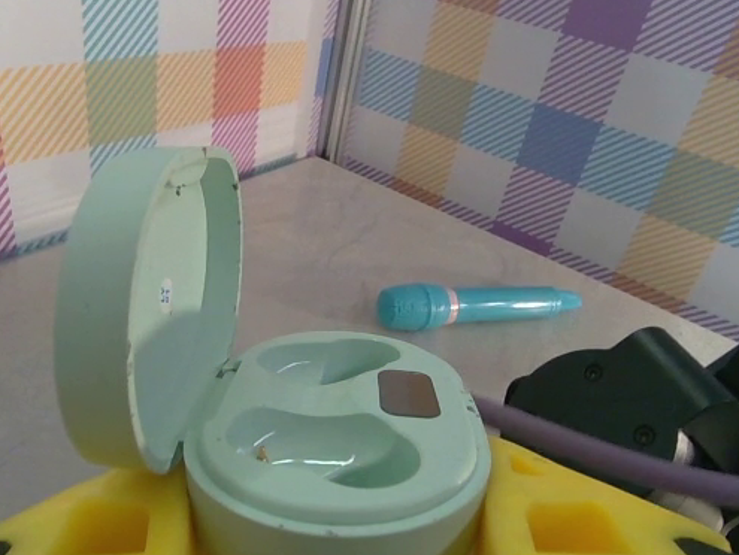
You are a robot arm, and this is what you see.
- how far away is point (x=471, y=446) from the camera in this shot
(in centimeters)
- About 7.4 cm.
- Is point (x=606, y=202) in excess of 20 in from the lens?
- Yes.
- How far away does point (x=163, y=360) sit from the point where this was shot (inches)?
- About 3.2 in.
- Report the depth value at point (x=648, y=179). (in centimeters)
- About 73.5 cm.
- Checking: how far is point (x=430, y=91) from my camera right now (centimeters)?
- About 84.7 cm.
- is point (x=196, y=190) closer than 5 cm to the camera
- No.
